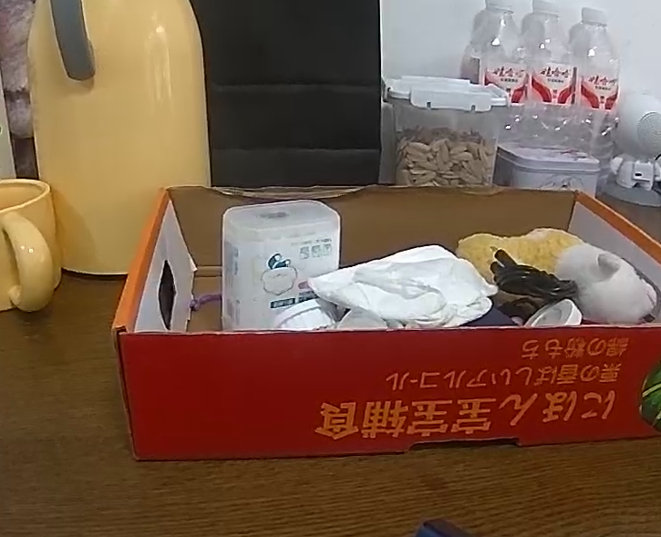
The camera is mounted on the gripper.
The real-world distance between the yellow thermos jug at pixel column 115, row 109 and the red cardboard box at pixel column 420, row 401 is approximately 12.1 inches.
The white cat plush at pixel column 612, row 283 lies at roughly 15.2 inches from the camera.
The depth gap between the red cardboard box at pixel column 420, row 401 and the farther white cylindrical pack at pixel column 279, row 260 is 2.5 inches.
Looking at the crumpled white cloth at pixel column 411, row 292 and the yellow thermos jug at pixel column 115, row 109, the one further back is the yellow thermos jug.
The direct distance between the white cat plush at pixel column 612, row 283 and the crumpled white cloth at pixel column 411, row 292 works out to 5.2 inches.
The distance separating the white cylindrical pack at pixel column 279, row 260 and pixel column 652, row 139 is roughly 23.9 inches.
